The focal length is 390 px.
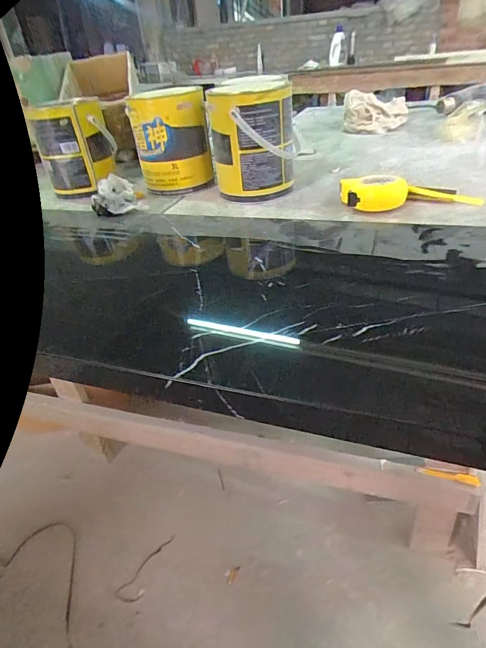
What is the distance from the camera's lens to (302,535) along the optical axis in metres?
1.05

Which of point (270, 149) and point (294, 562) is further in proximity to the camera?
point (294, 562)

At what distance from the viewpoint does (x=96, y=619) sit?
946 millimetres

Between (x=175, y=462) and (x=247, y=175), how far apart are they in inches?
35.73

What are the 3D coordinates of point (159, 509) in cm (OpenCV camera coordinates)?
(-24.1, 53.4, 113.4)

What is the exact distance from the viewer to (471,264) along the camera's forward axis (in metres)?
0.45

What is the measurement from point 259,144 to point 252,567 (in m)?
0.98

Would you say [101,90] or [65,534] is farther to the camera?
[65,534]

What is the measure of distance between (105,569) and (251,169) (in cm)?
105.4

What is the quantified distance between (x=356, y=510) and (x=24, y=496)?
0.99 metres

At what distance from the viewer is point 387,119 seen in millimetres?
1040

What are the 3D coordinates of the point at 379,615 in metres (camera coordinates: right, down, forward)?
(0.313, 0.669, 0.904)

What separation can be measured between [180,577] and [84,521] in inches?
13.48

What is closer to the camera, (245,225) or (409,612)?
(245,225)

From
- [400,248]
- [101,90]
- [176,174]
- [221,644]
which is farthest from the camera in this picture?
[101,90]

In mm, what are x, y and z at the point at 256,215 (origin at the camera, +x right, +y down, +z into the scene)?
(22, -173, 626)

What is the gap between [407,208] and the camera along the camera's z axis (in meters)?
0.60

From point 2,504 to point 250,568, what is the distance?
0.77 meters

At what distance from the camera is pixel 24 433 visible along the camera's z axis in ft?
4.43

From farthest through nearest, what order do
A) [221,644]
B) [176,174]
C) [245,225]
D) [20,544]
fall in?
[20,544], [221,644], [176,174], [245,225]

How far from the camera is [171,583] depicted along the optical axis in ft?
3.24

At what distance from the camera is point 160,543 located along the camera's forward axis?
1064mm

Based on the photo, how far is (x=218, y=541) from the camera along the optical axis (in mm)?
1055
